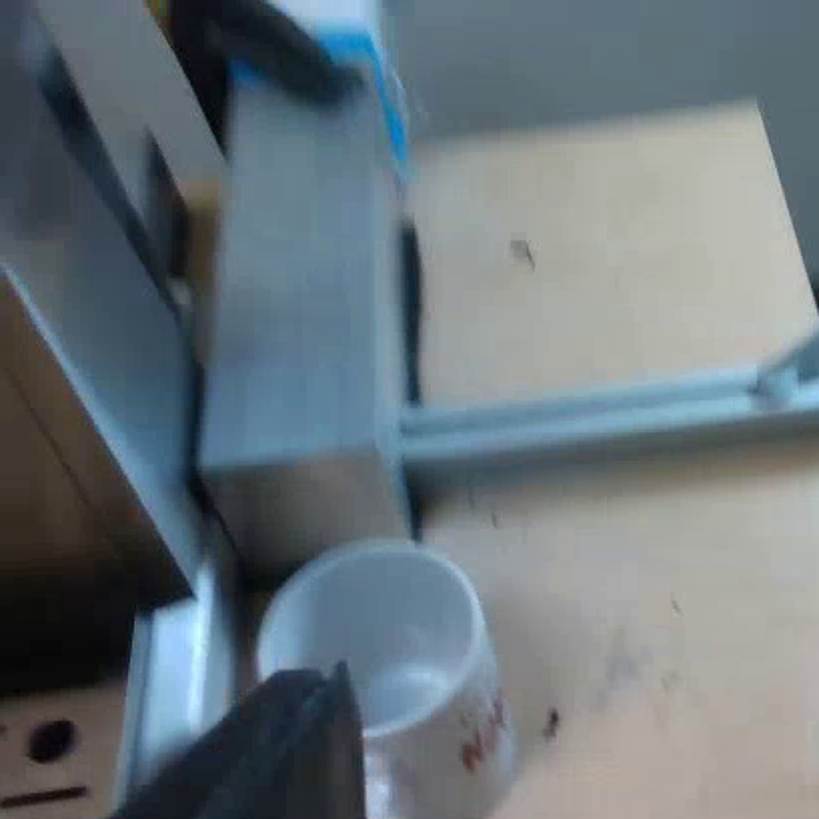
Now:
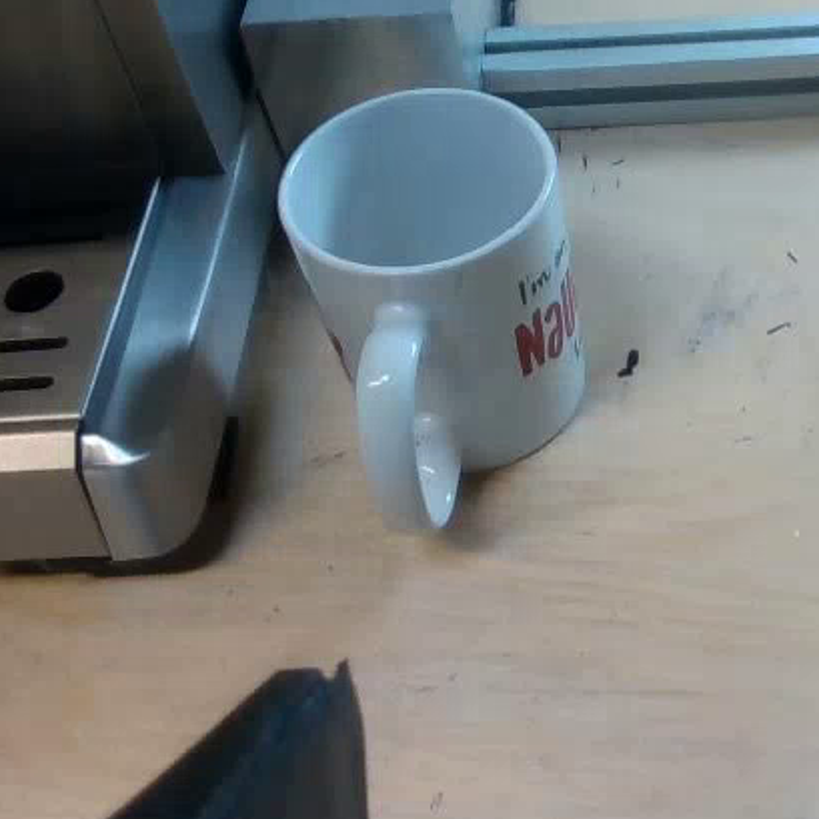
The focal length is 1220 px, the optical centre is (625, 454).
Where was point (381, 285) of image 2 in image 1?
hidden
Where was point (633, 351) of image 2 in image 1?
[553, 711]
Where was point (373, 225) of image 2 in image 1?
[329, 647]
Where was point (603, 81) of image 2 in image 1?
[505, 454]
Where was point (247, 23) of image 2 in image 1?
[203, 465]
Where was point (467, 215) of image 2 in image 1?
[406, 623]
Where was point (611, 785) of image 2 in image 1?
out of view
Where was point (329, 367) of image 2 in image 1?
hidden
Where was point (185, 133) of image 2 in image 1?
[159, 577]
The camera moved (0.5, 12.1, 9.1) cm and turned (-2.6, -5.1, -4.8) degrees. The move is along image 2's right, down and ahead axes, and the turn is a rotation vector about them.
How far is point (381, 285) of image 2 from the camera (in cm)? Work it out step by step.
Match in image 1: hidden, so can't triangulate
Depth by eye ≈ 34.0 cm
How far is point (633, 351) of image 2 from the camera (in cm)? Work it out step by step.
Match in image 1: (553, 711)
Lens distortion: small
Without the rotation = (553, 711) rotated by (2.6, 5.1, 4.8) degrees = (643, 651)
Parallax in y = 651 - 351 = 300 px
Pixels from centre = 651 - 454 = 197 px
Depth = (focal length * move down - pixels from centre * move ahead) / parallax = (1220 * 12.1 - 197 * 9.1) / 300 = (14762 - 1792.7) / 300 = 12969.3 / 300 = 43.2 cm
